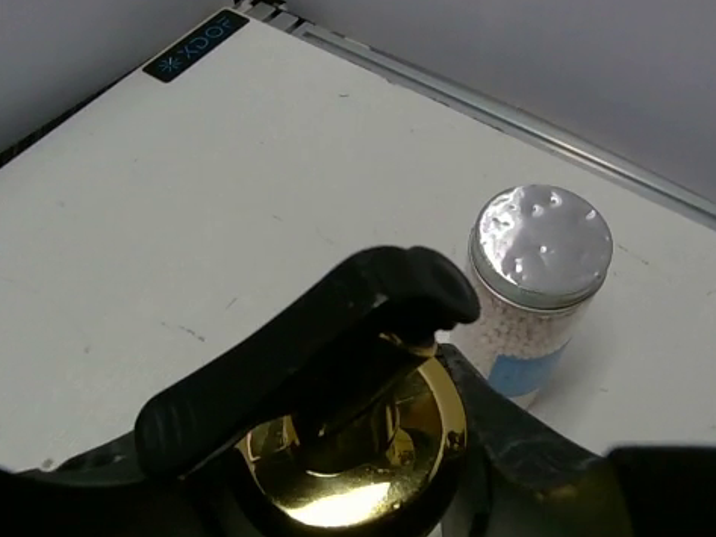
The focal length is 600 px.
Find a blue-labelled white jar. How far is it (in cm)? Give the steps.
Position in the image: (541, 245)
Edge pixels: (469, 256), (580, 318)
Size in the image = sqrt((580 - 469)**2 + (318 - 256)**2) = 127 px
True size ~ 5.3 cm
Distance from the camera = focal length * true size / size in the image = 600 * 5.3 / 127 = 25.0 cm
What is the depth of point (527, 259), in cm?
23.8
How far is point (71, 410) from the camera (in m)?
0.36
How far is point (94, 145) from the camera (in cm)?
47.4
